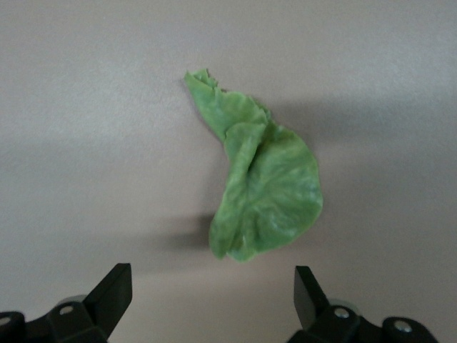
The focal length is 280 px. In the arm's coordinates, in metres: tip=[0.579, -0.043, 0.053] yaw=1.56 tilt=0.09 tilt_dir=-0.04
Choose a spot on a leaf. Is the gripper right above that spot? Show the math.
Leaf: pixel (263, 183)
Where the gripper would land: (217, 245)
Offset right in the image ≈ 0.035 m
Offset up in the image ≈ 0.047 m
Image right, in the arm's axes = (cos(yaw), sin(yaw)) = (cos(1.56), sin(1.56)) = (0.011, 1.000)
Image up, in the arm's axes = (-sin(yaw), cos(yaw)) = (-1.000, 0.011)
Move = offset right × image right + offset up × image up = 0.035 × (0.011, 1.000) + 0.047 × (-1.000, 0.011) = (-0.047, 0.036) m
Goal = tip + move = (0.579, -0.043) + (-0.047, 0.036) = (0.532, -0.007) m
Length of the move = √((-0.047)² + 0.036²) = 0.059 m
Lined up (within 0.02 m)? 0.059 ≥ 0.02, so no
